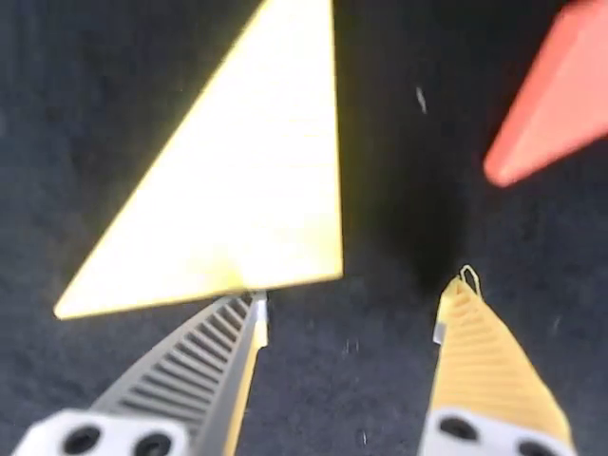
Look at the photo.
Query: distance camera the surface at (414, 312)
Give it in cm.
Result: 12.7 cm
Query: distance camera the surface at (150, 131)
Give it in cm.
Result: 9.9 cm
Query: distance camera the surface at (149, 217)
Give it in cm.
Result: 10.6 cm
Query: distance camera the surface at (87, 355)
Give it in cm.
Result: 12.4 cm
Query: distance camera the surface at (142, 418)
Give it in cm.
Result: 7.4 cm
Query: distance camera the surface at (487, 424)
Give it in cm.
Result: 7.2 cm
